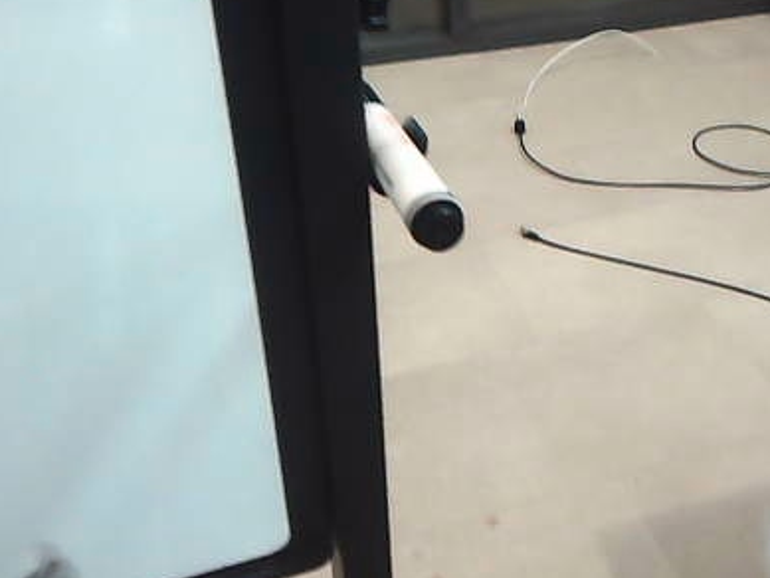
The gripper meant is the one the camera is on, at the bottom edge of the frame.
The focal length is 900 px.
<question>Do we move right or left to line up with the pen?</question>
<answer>Left</answer>
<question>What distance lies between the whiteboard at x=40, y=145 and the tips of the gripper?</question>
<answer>Approx. 19.8 cm</answer>
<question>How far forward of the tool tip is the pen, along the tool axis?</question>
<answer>Approx. 16.0 cm</answer>
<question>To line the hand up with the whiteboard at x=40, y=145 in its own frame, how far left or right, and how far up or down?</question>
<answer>12.0 cm left / 2.9 cm down</answer>
